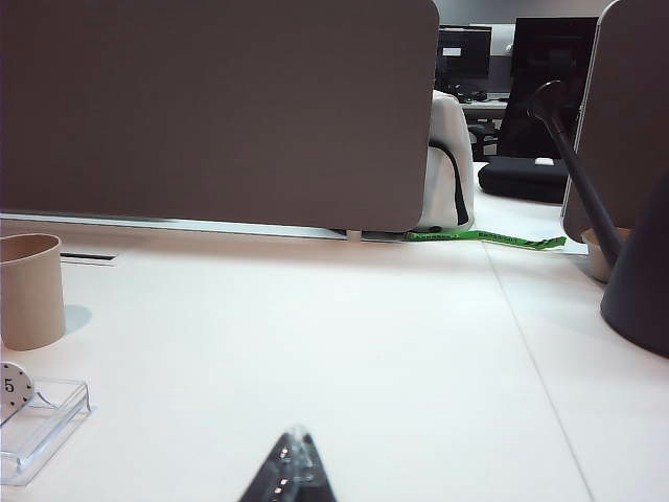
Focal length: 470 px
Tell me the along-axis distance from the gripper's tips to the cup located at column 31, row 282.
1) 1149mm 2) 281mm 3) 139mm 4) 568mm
2
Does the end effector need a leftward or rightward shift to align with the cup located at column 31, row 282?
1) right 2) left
2
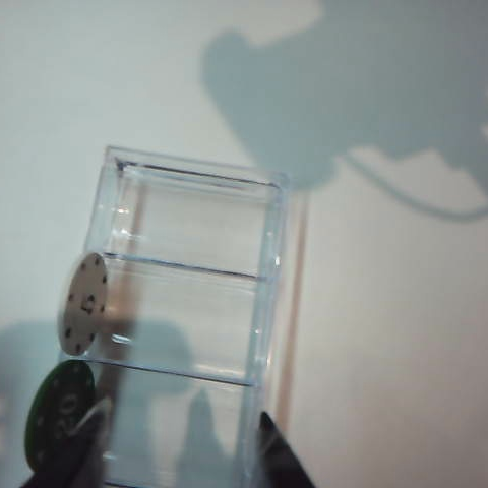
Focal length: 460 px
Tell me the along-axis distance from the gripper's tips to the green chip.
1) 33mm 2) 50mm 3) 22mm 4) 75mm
2
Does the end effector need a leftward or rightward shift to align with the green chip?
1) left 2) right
1
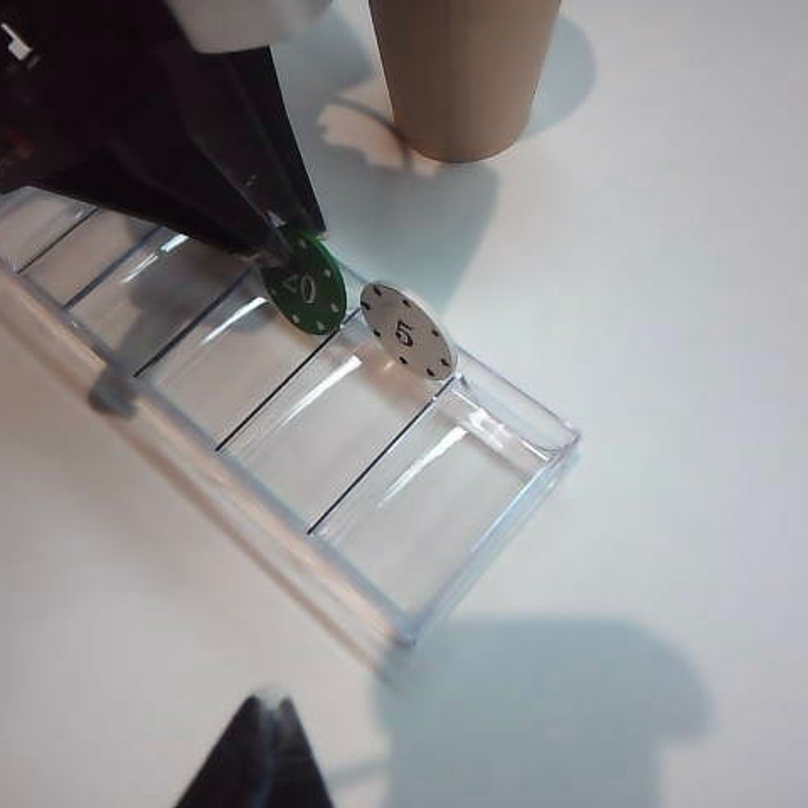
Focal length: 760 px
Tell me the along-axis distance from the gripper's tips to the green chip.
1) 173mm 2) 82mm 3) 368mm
1
